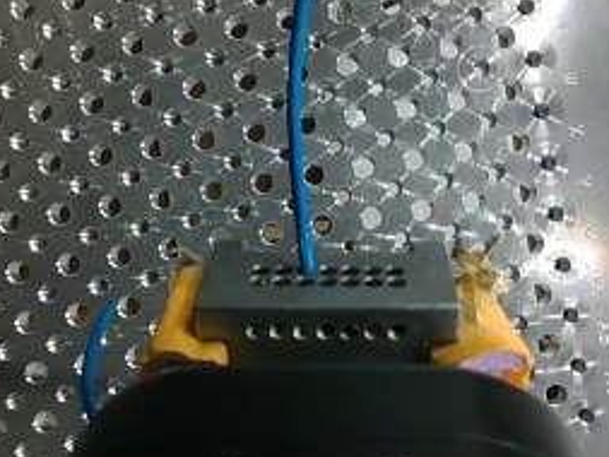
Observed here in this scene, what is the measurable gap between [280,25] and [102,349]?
145 millimetres

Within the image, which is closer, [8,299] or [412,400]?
[412,400]

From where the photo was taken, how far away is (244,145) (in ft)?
0.93

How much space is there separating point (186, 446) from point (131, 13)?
0.779 feet

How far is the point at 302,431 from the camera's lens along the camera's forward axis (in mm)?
80

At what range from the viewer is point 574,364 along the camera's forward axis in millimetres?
281

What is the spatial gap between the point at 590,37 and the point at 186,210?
171 mm

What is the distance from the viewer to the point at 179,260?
0.28m

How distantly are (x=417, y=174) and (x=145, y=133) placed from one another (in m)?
0.11

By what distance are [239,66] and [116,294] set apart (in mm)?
102

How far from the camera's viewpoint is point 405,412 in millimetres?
82

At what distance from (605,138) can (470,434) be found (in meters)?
0.23

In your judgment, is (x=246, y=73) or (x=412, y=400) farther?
(x=246, y=73)

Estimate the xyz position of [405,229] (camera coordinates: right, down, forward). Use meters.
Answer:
(0.040, 0.000, 0.282)

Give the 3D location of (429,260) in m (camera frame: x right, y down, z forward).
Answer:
(0.022, 0.006, 0.127)

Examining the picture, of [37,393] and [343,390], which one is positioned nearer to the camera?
[343,390]

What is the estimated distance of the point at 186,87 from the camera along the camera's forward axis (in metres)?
0.29

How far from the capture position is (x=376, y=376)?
88mm

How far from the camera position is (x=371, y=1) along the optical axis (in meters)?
0.28

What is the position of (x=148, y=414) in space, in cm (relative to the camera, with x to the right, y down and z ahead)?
(-1.8, 2.2, 8.3)

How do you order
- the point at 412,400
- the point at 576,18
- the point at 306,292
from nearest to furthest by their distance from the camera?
the point at 412,400
the point at 306,292
the point at 576,18

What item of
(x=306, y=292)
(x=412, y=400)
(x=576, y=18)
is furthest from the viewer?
(x=576, y=18)

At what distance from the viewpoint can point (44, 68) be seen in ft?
0.94
